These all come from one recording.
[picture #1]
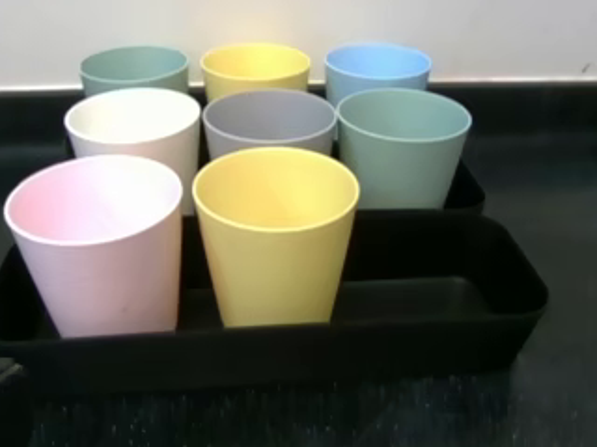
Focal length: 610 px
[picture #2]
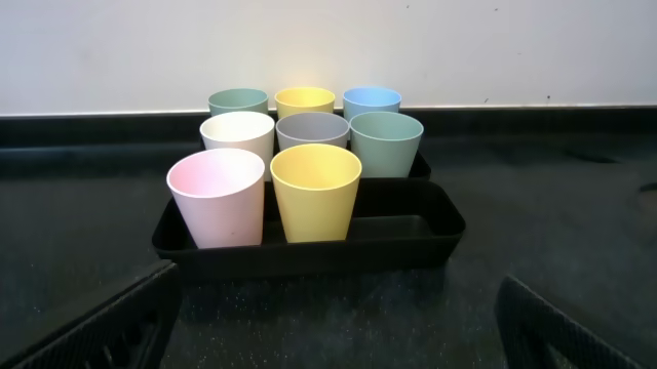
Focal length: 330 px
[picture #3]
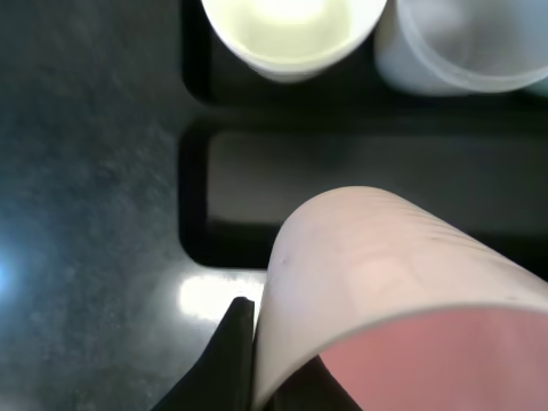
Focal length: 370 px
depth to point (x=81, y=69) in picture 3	22.8 cm.
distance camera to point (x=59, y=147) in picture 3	23.4 cm.
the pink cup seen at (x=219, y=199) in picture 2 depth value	24.4 cm.
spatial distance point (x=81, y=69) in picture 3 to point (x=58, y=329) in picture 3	17.8 cm.
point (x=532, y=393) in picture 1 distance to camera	29.3 cm.
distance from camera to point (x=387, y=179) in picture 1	35.0 cm.
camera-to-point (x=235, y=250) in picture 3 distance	24.0 cm.
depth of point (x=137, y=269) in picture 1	25.8 cm.
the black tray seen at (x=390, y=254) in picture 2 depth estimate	28.6 cm.
